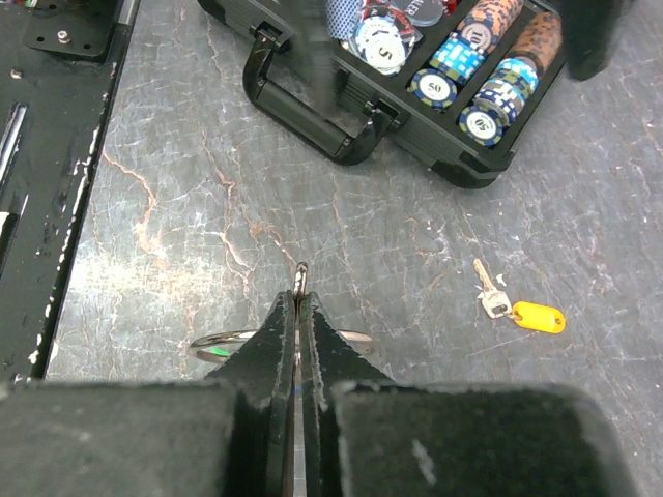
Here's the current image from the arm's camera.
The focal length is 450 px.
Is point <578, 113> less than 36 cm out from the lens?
nope
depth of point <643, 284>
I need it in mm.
about 426 mm
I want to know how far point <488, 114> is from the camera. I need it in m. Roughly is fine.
about 0.39 m
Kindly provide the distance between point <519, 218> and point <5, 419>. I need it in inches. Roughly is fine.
about 17 in
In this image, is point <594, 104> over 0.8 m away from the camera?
nope
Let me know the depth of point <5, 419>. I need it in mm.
about 31 mm
